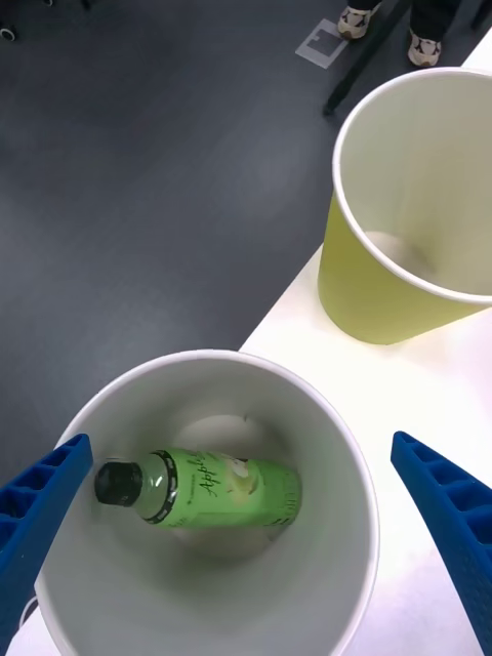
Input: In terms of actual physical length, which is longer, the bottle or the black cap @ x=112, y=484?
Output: the bottle
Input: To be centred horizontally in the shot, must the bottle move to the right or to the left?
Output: right
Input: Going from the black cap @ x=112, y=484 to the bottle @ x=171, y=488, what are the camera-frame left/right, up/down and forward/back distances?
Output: right by 1.5 inches, down by 0.5 inches, forward by 0.9 inches
